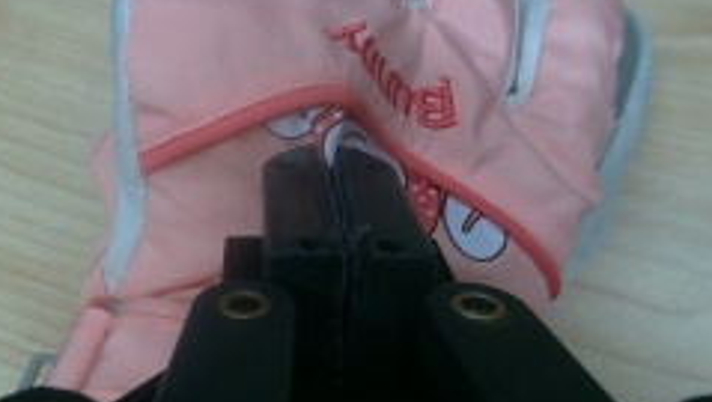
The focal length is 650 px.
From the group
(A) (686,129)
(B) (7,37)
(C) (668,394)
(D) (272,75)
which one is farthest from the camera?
(B) (7,37)

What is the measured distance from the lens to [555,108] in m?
0.128

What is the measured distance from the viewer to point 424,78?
12.0cm

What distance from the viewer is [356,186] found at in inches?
3.71

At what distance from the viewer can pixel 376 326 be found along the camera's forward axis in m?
0.081

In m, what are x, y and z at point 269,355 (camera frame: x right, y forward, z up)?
(-0.009, 0.064, -0.015)

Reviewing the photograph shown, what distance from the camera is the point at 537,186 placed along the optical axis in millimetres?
120

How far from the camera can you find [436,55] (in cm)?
12.1

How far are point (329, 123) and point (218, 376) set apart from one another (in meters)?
0.060

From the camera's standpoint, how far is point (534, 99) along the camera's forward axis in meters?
0.129

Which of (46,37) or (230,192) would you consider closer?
(230,192)

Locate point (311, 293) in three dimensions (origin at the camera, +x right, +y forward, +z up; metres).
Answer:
(-0.006, 0.080, -0.011)

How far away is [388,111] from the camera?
11.6 centimetres

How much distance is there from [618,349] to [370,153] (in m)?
0.100

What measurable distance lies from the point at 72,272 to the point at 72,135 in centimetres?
4.8

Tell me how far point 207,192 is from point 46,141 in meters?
0.121

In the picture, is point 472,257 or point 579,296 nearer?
point 472,257

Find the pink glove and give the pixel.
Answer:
(329, 10)
